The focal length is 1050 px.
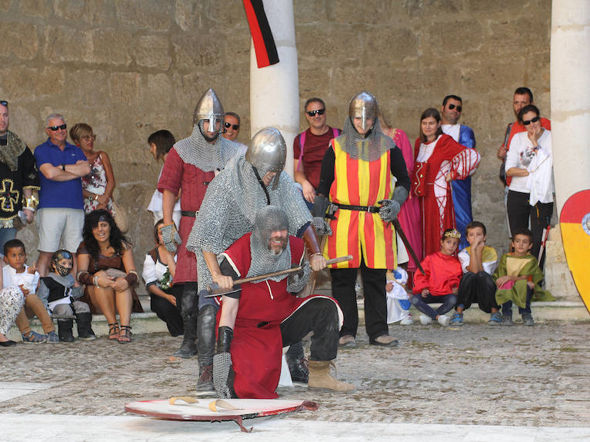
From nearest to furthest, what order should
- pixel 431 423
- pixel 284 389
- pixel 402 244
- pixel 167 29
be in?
1. pixel 431 423
2. pixel 284 389
3. pixel 402 244
4. pixel 167 29

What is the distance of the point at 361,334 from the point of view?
748cm

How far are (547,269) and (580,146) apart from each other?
3.26 ft

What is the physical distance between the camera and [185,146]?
251 inches

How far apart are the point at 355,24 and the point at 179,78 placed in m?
1.93

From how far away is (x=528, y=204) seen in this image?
8.60 metres

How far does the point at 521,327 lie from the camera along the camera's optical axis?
25.2 ft

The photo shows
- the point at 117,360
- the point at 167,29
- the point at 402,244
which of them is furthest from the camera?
the point at 167,29

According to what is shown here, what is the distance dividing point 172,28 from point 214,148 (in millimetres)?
4888

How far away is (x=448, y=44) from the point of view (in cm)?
1076

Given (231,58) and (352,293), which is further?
(231,58)

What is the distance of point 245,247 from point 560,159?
158 inches

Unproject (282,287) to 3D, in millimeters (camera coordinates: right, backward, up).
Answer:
(-60, -5093, -322)

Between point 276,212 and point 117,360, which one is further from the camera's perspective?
point 117,360

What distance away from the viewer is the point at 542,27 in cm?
1037

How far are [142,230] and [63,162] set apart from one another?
245 centimetres

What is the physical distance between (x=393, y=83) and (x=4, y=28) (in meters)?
3.95

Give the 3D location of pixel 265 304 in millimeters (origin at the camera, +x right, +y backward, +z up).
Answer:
(-141, -5046, -404)

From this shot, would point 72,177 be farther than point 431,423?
Yes

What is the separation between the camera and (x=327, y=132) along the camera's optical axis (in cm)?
806

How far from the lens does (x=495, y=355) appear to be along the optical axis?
634 centimetres

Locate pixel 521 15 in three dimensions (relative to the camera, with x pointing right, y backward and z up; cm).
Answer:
(226, -1046, 205)

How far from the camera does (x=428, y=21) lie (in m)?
10.8
